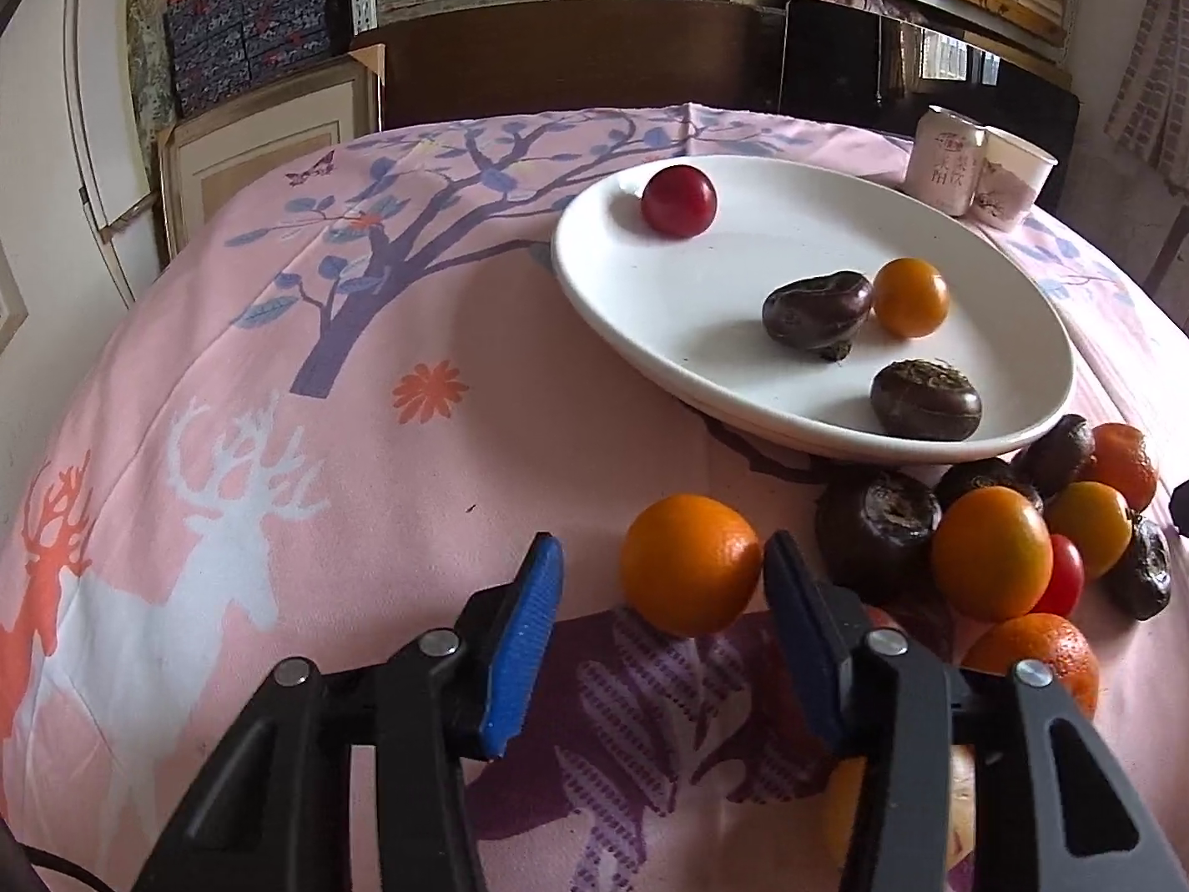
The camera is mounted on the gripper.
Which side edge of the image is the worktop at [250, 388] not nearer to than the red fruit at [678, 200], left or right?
Right
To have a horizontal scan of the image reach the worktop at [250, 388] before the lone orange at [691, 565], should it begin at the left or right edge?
Left
